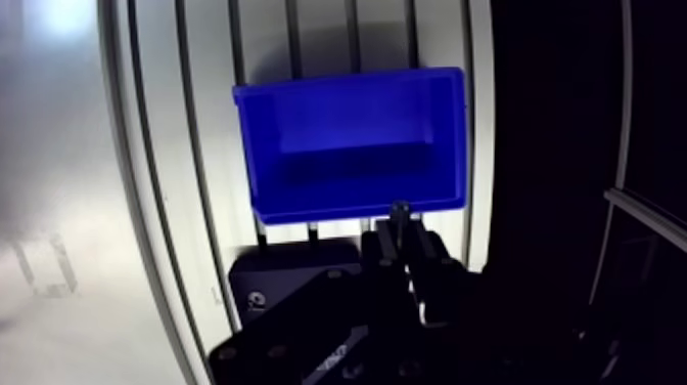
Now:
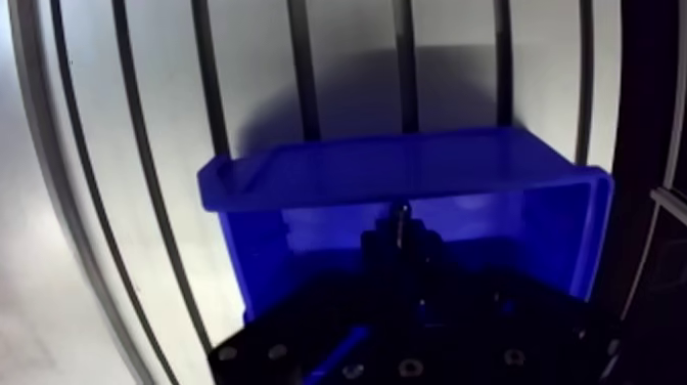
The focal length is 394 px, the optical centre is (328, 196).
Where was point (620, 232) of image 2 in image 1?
[572, 236]
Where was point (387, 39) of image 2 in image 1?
[341, 18]
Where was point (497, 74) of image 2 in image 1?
[408, 40]
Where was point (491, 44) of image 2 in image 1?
[402, 21]
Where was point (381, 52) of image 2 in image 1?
[338, 26]
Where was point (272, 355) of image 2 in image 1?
on the gripper
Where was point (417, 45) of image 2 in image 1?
[359, 22]
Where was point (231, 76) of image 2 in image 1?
[250, 37]
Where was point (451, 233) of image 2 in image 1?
[383, 139]
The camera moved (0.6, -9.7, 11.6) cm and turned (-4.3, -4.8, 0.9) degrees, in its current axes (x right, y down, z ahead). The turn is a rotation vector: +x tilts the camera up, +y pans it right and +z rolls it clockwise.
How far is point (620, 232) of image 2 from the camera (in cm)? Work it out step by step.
In image 1: (572, 236)
Lens distortion: too large to triangulate
Depth by eye ~ 121.1 cm
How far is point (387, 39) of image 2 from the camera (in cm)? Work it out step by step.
In image 1: (341, 18)
Lens distortion: too large to triangulate
Depth by eye ~ 17.5 cm
